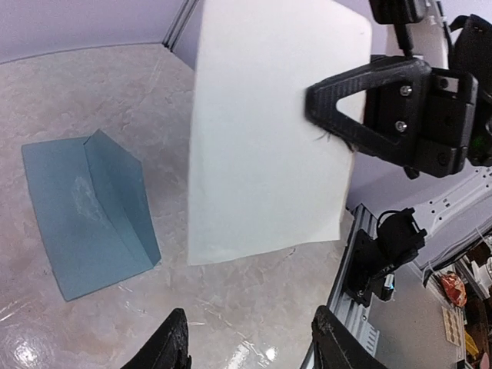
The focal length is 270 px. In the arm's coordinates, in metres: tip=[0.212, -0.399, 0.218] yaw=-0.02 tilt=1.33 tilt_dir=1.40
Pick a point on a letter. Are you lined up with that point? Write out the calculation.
Letter: at (268, 138)
Where the gripper would land, going straight down: below the picture
Gap right in the picture ≈ -0.013 m
Gap up in the picture ≈ 0.059 m
Picture right, in the arm's axes = (cos(yaw), sin(yaw)) = (cos(-0.02), sin(-0.02)) = (1.000, -0.020)
Picture up, in the arm's axes = (-sin(yaw), cos(yaw)) = (0.020, 1.000)
Move = gap right · picture right + gap up · picture up = -0.013 · (1.000, -0.020) + 0.059 · (0.020, 1.000) = (-0.012, 0.059) m
Goal = tip + move = (0.212, -0.399) + (-0.012, 0.059) = (0.200, -0.340) m
Distance to move = √((-0.012)² + 0.059²) = 0.060 m
Lined up (within 0.02 m)? 0.060 ≥ 0.02, so no
